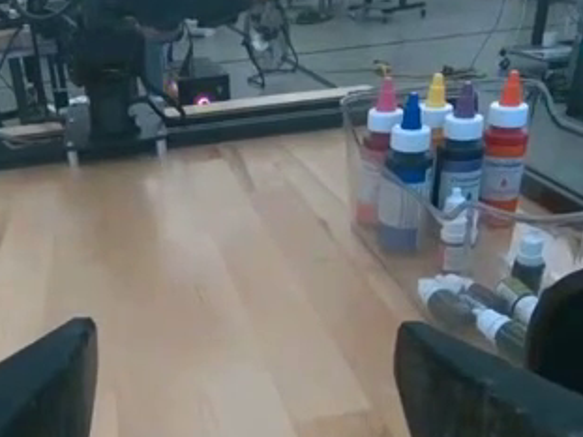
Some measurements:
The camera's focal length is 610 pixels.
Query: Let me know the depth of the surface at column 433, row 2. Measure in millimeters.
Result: around 4266 millimeters
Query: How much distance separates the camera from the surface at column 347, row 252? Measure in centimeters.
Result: around 49 centimeters
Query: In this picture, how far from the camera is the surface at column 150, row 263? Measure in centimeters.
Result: around 47 centimeters
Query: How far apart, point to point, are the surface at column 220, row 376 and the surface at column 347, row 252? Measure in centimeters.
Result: around 18 centimeters
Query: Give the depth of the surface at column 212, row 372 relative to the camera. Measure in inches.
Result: around 14 inches
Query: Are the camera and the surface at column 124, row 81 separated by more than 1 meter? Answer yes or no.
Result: no
